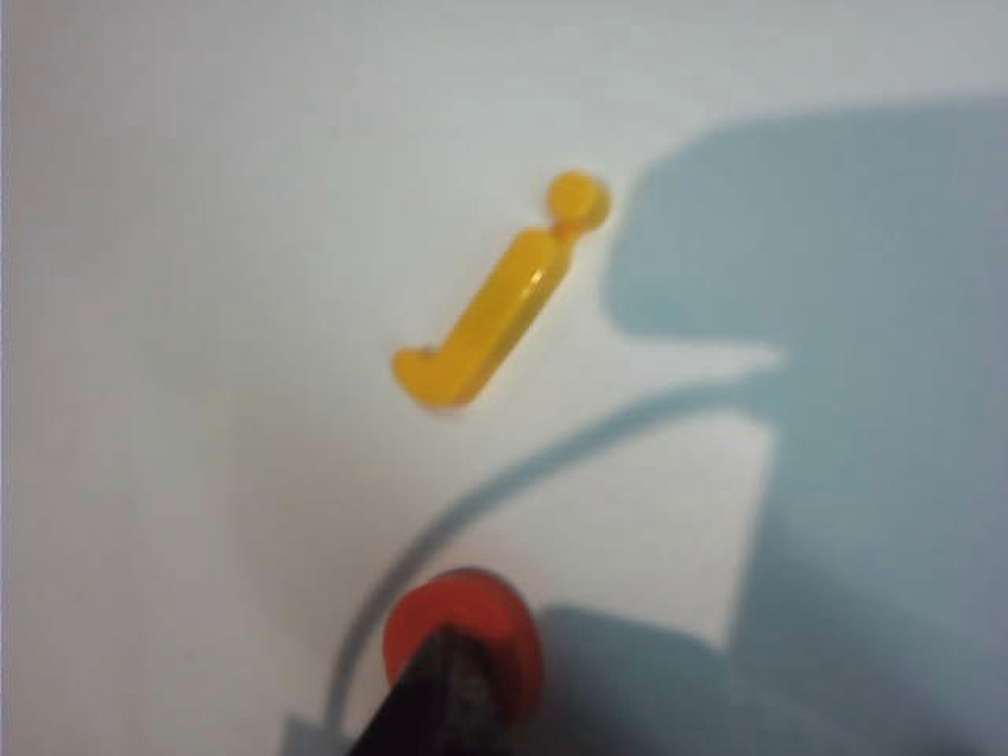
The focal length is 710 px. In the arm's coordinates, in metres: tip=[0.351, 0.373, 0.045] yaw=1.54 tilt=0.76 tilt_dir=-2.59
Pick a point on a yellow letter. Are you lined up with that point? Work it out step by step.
Yellow letter: at (490, 323)
Going straight down, the gripper lands at: (483, 635)
Error right in the picture ≈ 0.004 m
Error up in the picture ≈ 0.044 m
Picture right, in the arm's axes = (cos(yaw), sin(yaw)) = (cos(1.54), sin(1.54)) = (0.031, 1.000)
Picture up, in the arm's axes = (-sin(yaw), cos(yaw)) = (-1.000, 0.031)
Move = error right * picture right + error up * picture up = 0.004 * (0.031, 1.000) + 0.044 * (-1.000, 0.031) = (-0.044, 0.005) m
New position = tip + move = (0.351, 0.373) + (-0.044, 0.005) = (0.307, 0.378) m
Distance to move = sqrt((-0.044)^2 + 0.005^2) = 0.044 m
Lined up (within 0.02 m)? 0.044 >= 0.02, so no
